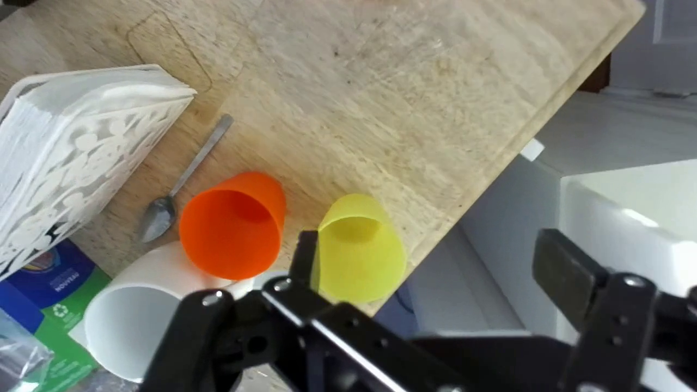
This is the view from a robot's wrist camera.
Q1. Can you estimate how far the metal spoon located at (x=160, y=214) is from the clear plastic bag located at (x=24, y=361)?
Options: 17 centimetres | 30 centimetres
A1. 17 centimetres

